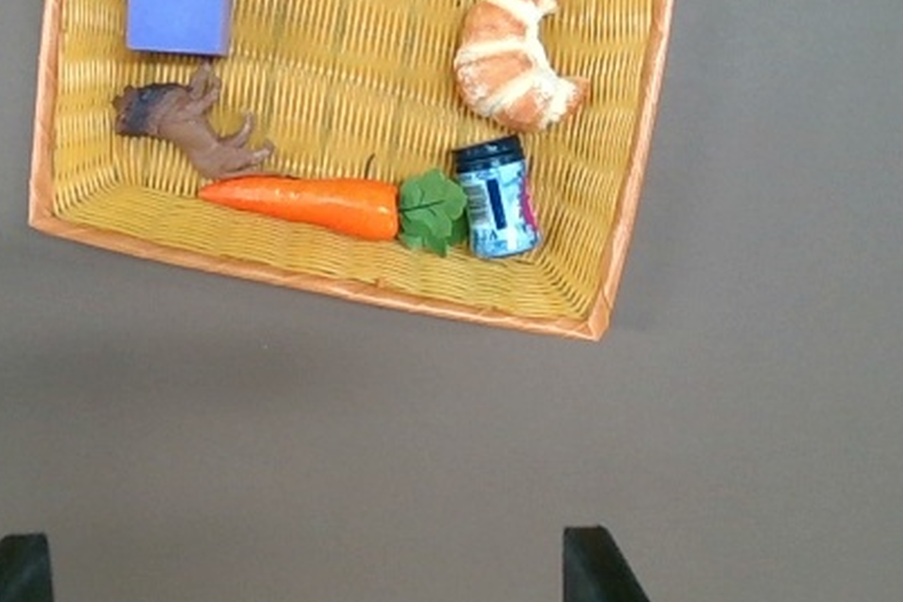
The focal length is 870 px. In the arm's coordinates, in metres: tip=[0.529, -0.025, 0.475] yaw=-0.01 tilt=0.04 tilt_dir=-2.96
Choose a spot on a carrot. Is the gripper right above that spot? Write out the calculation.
Carrot: pixel (347, 205)
Spot straight below the gripper: (375, 232)
Offset right in the image ≈ -0.019 m
Offset up in the image ≈ 0.020 m
Image right, in the arm's axes = (cos(yaw), sin(yaw)) = (cos(-0.01), sin(-0.01)) = (1.000, -0.010)
Image up, in the arm's axes = (-sin(yaw), cos(yaw)) = (0.010, 1.000)
Move = offset right × image right + offset up × image up = -0.019 × (1.000, -0.010) + 0.020 × (0.010, 1.000) = (-0.019, 0.020) m
Target = tip + move = (0.529, -0.025) + (-0.019, 0.020) = (0.510, -0.005) m
Distance to move = √((-0.019)² + 0.020²) = 0.028 m
Lined up (within 0.02 m)? 0.028 ≥ 0.02, so no
